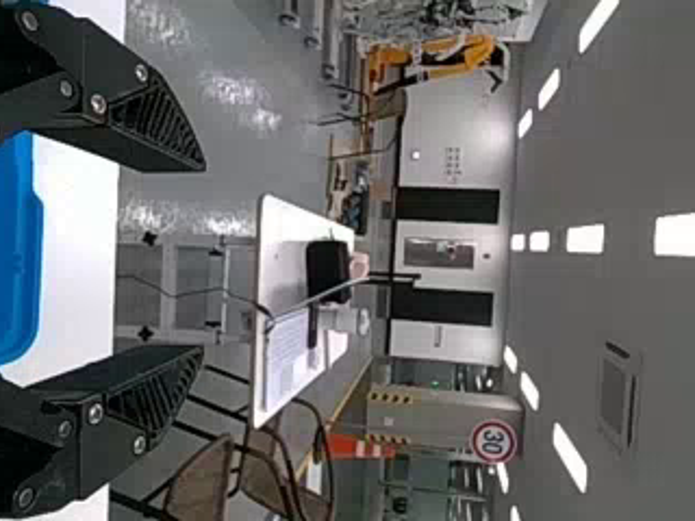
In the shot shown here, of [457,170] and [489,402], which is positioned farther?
[457,170]

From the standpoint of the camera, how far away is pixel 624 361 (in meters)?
3.841

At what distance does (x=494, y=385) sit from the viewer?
8.787 m

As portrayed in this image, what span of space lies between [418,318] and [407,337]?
0.429m

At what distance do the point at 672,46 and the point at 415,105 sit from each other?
5352mm

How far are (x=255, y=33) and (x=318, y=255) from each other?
185.5 centimetres

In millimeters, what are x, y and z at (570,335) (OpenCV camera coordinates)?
(2593, 873, 5382)

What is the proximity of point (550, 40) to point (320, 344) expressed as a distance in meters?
6.847

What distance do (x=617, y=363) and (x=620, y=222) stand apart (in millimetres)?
1252

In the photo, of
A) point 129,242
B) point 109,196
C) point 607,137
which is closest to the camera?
point 109,196

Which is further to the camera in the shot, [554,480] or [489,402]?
[489,402]

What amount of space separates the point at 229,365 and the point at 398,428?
5.734 m

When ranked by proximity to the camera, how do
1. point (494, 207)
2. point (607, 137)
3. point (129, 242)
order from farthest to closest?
point (494, 207) → point (607, 137) → point (129, 242)

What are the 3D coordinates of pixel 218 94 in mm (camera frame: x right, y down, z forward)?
(-662, -856, 2427)

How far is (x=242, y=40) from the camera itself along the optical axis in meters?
2.622

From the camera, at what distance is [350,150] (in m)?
5.444

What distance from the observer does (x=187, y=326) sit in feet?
7.307

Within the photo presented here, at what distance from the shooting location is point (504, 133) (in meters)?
8.237

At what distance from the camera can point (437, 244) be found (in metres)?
8.605

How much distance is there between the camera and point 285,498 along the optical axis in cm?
172.1

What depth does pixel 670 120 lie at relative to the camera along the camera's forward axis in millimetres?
3307

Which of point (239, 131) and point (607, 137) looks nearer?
point (239, 131)

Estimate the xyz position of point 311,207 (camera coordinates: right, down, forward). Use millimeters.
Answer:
(-317, -479, 4238)
